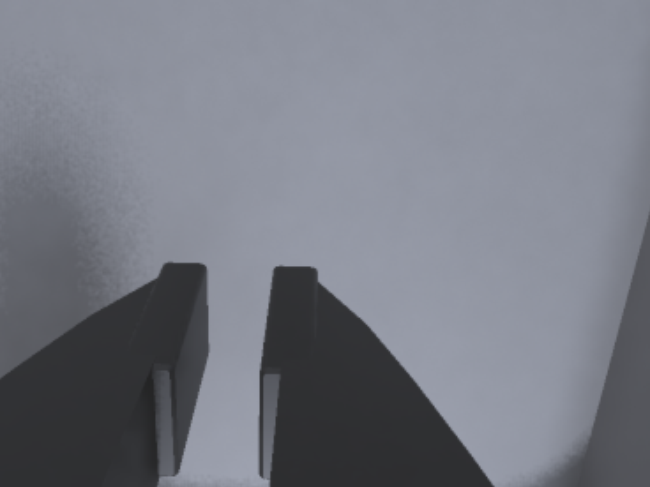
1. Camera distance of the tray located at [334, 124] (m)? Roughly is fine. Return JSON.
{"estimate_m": 0.17}
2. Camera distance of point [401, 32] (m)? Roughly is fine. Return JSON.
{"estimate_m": 0.16}
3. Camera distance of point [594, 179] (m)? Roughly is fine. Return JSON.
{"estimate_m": 0.18}
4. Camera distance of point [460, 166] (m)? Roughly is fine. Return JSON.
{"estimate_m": 0.17}
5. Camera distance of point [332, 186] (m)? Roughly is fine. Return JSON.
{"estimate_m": 0.17}
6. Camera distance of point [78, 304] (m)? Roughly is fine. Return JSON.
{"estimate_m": 0.18}
